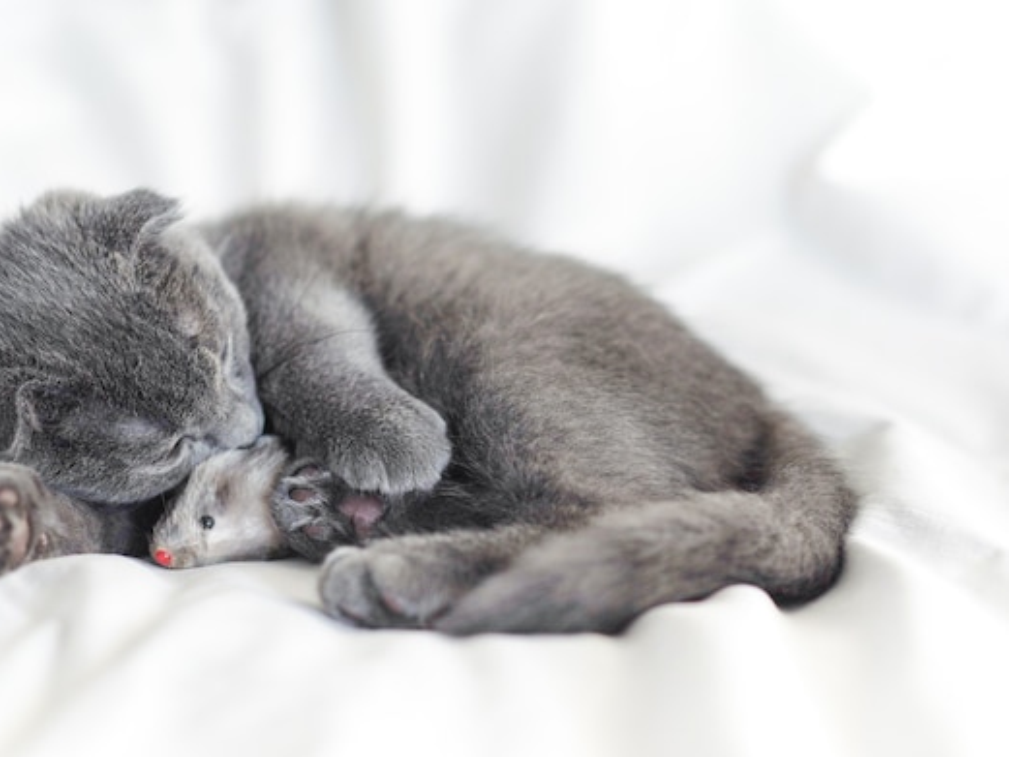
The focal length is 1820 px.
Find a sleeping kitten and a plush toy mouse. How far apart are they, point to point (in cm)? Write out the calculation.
Sleeping kitten: pixel (366, 401), depth ≈ 41.9 cm
Plush toy mouse: pixel (223, 510), depth ≈ 41.9 cm
Difference across the image ≈ 4.2 cm
Depth difference = 41.9 − 41.9 = 0.0 cm
Distance = √(difference across the image² + depth difference²) = √(4.2² + 0.0²) = 4.2 cm
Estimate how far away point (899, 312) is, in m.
0.542
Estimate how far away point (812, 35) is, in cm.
56.0
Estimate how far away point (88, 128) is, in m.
0.540
